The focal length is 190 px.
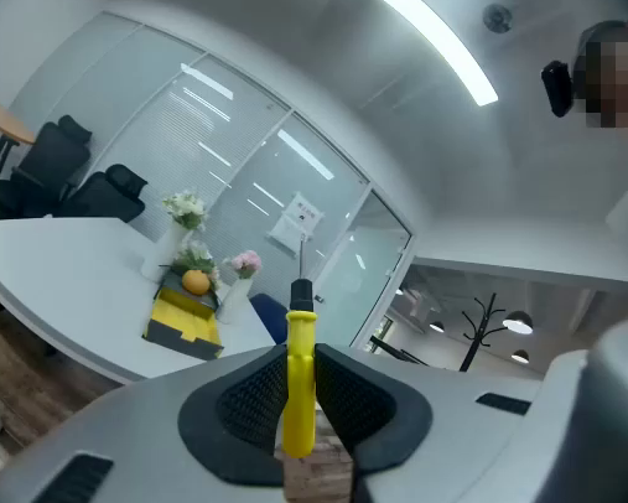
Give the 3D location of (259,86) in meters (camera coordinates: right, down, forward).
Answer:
(-0.508, -1.642, 1.442)

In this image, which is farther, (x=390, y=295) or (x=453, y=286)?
(x=453, y=286)

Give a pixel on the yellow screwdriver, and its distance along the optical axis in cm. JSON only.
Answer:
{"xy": [299, 423], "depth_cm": 8.8}

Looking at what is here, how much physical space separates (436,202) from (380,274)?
56.94 inches

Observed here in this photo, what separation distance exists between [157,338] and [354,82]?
8.794 feet

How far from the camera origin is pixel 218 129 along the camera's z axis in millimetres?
1333

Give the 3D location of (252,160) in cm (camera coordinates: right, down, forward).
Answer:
(-52.9, -79.7, 147.6)

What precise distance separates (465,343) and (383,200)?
16.086ft

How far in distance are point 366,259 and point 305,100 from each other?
6.270ft

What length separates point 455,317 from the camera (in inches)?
167.77

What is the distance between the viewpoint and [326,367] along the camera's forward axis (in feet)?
0.30

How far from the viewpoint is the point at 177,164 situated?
1215mm

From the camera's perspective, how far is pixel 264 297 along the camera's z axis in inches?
55.36

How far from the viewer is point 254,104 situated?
4.755ft

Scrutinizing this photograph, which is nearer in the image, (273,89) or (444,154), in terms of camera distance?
(273,89)

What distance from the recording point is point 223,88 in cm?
131.1

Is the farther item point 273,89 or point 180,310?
point 273,89

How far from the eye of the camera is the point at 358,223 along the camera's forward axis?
2.15 meters
